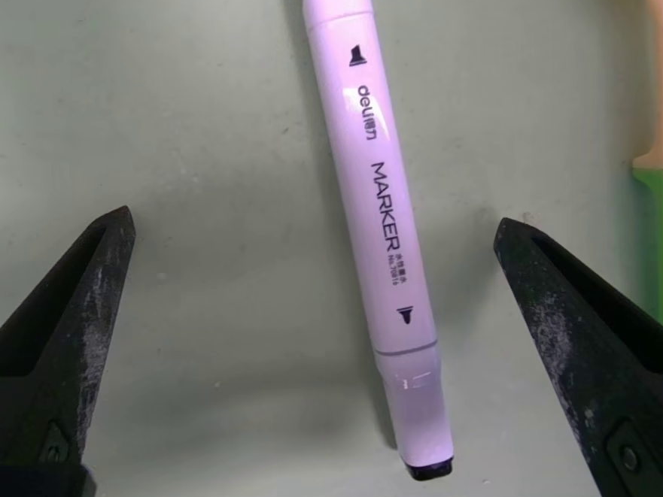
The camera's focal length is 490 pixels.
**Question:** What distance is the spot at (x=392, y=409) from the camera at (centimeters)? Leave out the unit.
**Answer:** 13

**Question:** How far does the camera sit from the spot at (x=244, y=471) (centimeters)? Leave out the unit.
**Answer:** 14

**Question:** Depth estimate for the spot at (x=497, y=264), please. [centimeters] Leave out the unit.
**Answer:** 14

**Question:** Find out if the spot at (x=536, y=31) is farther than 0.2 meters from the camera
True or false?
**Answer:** false

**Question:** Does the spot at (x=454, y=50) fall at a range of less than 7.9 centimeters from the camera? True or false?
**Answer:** false

